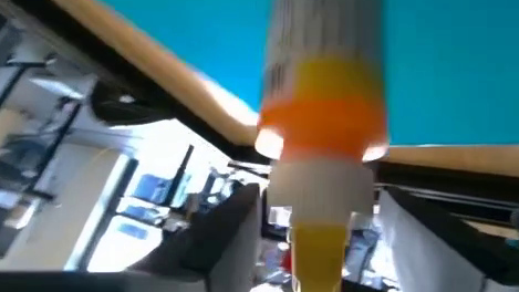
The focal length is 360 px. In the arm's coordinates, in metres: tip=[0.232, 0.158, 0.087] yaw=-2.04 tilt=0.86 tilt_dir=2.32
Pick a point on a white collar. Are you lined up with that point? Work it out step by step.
White collar: pixel (320, 199)
Going straight down, the gripper lands at: (398, 6)
Error right in the picture ≈ -0.001 m
Error up in the picture ≈ 0.021 m, after correcting for the viewing angle (in raw pixels, the point is below the landing spot)
Picture right, in the arm's axes = (cos(yaw), sin(yaw)) = (cos(-2.04), sin(-2.04)) = (-0.452, -0.892)
Picture up, in the arm's axes = (-sin(yaw), cos(yaw)) = (0.892, -0.452)
Move = error right × picture right + error up × picture up = -0.001 × (-0.452, -0.892) + 0.021 × (0.892, -0.452) = (0.019, -0.009) m
Target = tip + move = (0.232, 0.158) + (0.019, -0.009) = (0.251, 0.149) m
Length of the move = √(0.019² + (-0.009)²) = 0.021 m
Lined up (within 0.02 m)? 0.021 ≥ 0.02, so no
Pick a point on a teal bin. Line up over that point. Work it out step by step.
Teal bin: pixel (514, 40)
Going straight down, the gripper lands at: (398, 6)
Error right in the picture ≈ 0.049 m
Error up in the picture ≈ -0.006 m
Picture right, in the arm's axes = (cos(yaw), sin(yaw)) = (cos(-2.04), sin(-2.04)) = (-0.452, -0.892)
Picture up, in the arm's axes = (-sin(yaw), cos(yaw)) = (0.892, -0.452)
Move = error right × picture right + error up × picture up = 0.049 × (-0.452, -0.892) + (-0.006) × (0.892, -0.452) = (-0.028, -0.041) m
Target = tip + move = (0.232, 0.158) + (-0.028, -0.041) = (0.204, 0.117) m
Length of the move = √((-0.028)² + (-0.041)²) = 0.050 m
Lined up before moving (within 0.02 m)? 0.050 ≥ 0.02, so no
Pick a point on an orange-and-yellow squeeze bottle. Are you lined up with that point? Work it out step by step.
Orange-and-yellow squeeze bottle: pixel (320, 72)
Going straight down, the gripper lands at: (398, 6)
Error right in the picture ≈ -0.012 m
Error up in the picture ≈ 0.031 m, after correcting for the viewing angle (in raw pixels, the point is below the landing spot)
Picture right, in the arm's axes = (cos(yaw), sin(yaw)) = (cos(-2.04), sin(-2.04)) = (-0.452, -0.892)
Picture up, in the arm's axes = (-sin(yaw), cos(yaw)) = (0.892, -0.452)
Move = error right × picture right + error up × picture up = -0.012 × (-0.452, -0.892) + 0.031 × (0.892, -0.452) = (0.033, -0.003) m
Target = tip + move = (0.232, 0.158) + (0.033, -0.003) = (0.265, 0.155) m
Length of the move = √(0.033² + (-0.003)²) = 0.033 m
Lined up (within 0.02 m)? 0.033 ≥ 0.02, so no
